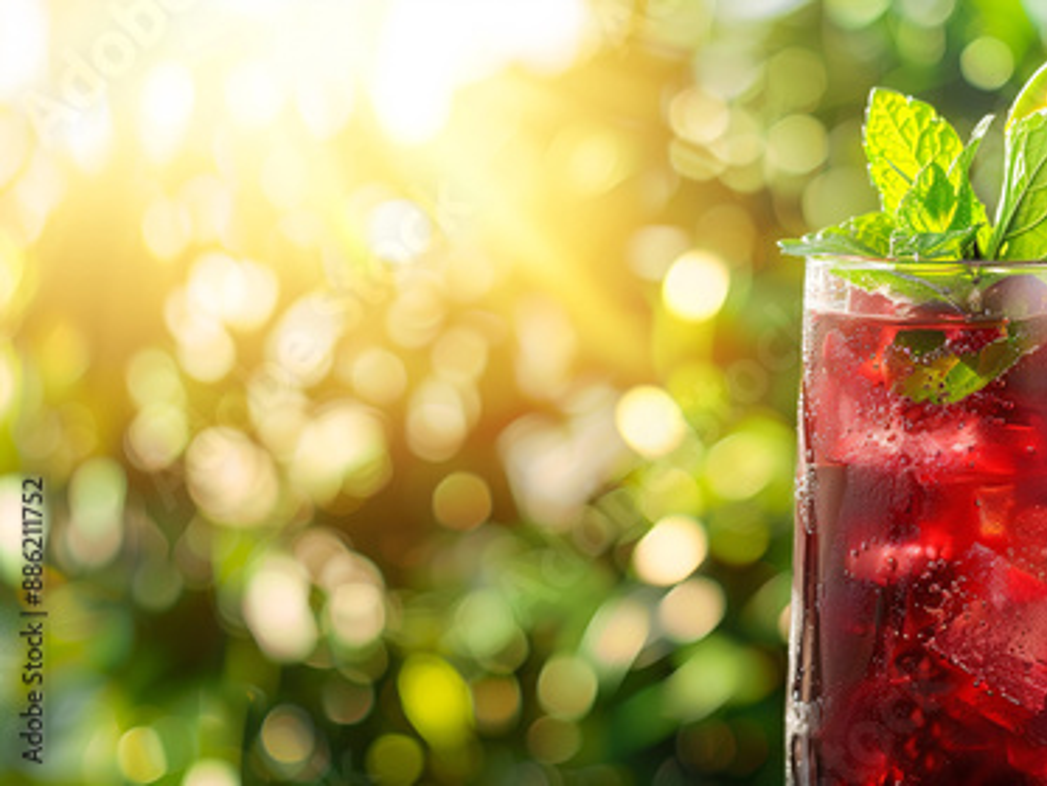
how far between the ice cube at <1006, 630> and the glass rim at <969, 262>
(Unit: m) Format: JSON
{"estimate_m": 0.070}
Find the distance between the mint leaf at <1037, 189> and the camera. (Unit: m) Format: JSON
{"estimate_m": 0.513}
